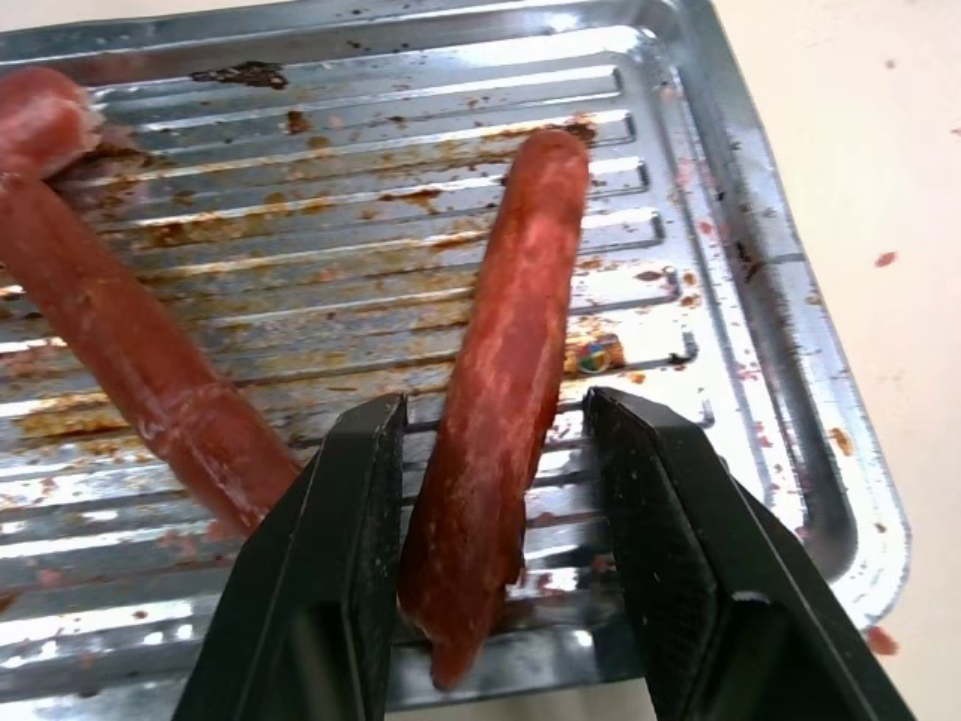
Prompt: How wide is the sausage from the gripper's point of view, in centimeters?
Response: 1.7 centimetres.

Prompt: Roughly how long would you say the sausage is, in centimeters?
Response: 9.2 centimetres.

